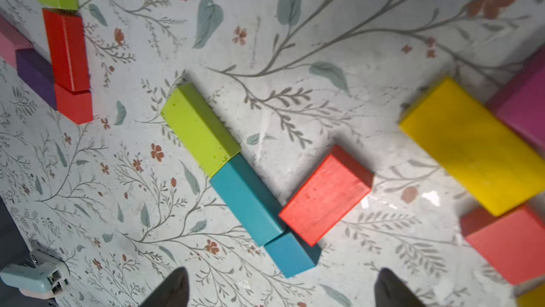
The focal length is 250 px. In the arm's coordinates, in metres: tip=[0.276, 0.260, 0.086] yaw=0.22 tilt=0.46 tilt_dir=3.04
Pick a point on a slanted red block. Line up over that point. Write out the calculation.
Slanted red block: at (325, 194)
Going straight down, the gripper lands at: (331, 197)
Error right in the picture ≈ -0.004 m
Error up in the picture ≈ 0.001 m
Picture right, in the arm's axes = (cos(yaw), sin(yaw)) = (cos(0.22), sin(0.22)) = (0.976, 0.218)
Picture up, in the arm's axes = (-sin(yaw), cos(yaw)) = (-0.218, 0.976)
Move = error right × picture right + error up × picture up = -0.004 × (0.976, 0.218) + 0.001 × (-0.218, 0.976) = (-0.004, 0.000) m
New position = tip + move = (0.276, 0.260) + (-0.004, 0.000) = (0.272, 0.260) m
Distance to move = √((-0.004)² + 0.000²) = 0.004 m
Lined up before the move (within 0.02 m)? 0.004 < 0.02, so yes
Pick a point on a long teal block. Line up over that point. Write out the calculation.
Long teal block: at (247, 199)
Going straight down, the gripper lands at: (331, 197)
Error right in the picture ≈ -0.060 m
Error up in the picture ≈ -0.017 m
Picture right, in the arm's axes = (cos(yaw), sin(yaw)) = (cos(0.22), sin(0.22)) = (0.976, 0.218)
Picture up, in the arm's axes = (-sin(yaw), cos(yaw)) = (-0.218, 0.976)
Move = error right × picture right + error up × picture up = -0.060 × (0.976, 0.218) + (-0.017) × (-0.218, 0.976) = (-0.055, -0.030) m
New position = tip + move = (0.276, 0.260) + (-0.055, -0.030) = (0.221, 0.230) m
Distance to move = √((-0.055)² + (-0.030)²) = 0.063 m
Lined up before the move (within 0.02 m)? 0.063 ≥ 0.02, so no
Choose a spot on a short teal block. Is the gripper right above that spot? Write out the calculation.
Short teal block: at (290, 254)
Going straight down, the gripper lands at: (331, 197)
Error right in the picture ≈ -0.027 m
Error up in the picture ≈ -0.050 m
Picture right, in the arm's axes = (cos(yaw), sin(yaw)) = (cos(0.22), sin(0.22)) = (0.976, 0.218)
Picture up, in the arm's axes = (-sin(yaw), cos(yaw)) = (-0.218, 0.976)
Move = error right × picture right + error up × picture up = -0.027 × (0.976, 0.218) + (-0.050) × (-0.218, 0.976) = (-0.015, -0.055) m
New position = tip + move = (0.276, 0.260) + (-0.015, -0.055) = (0.261, 0.205) m
Distance to move = √((-0.015)² + (-0.055)²) = 0.057 m
Lined up (within 0.02 m)? 0.057 ≥ 0.02, so no
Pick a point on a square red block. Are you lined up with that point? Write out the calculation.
Square red block: at (520, 244)
Going straight down, the gripper lands at: (331, 197)
Error right in the picture ≈ 0.087 m
Error up in the picture ≈ -0.001 m
Picture right, in the arm's axes = (cos(yaw), sin(yaw)) = (cos(0.22), sin(0.22)) = (0.976, 0.218)
Picture up, in the arm's axes = (-sin(yaw), cos(yaw)) = (-0.218, 0.976)
Move = error right × picture right + error up × picture up = 0.087 × (0.976, 0.218) + (-0.001) × (-0.218, 0.976) = (0.085, 0.018) m
New position = tip + move = (0.276, 0.260) + (0.085, 0.018) = (0.361, 0.278) m
Distance to move = √(0.085² + 0.018²) = 0.087 m
Lined up (within 0.02 m)? 0.087 ≥ 0.02, so no
